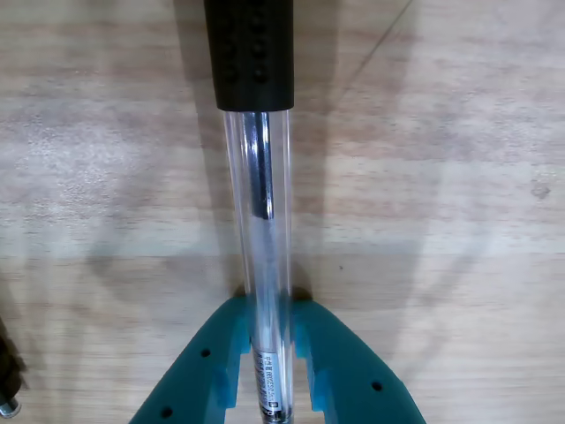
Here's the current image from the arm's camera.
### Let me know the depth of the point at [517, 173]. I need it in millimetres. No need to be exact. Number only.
107

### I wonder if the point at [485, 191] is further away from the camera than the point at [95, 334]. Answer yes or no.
no

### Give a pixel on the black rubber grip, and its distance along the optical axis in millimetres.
[253, 62], 79 mm

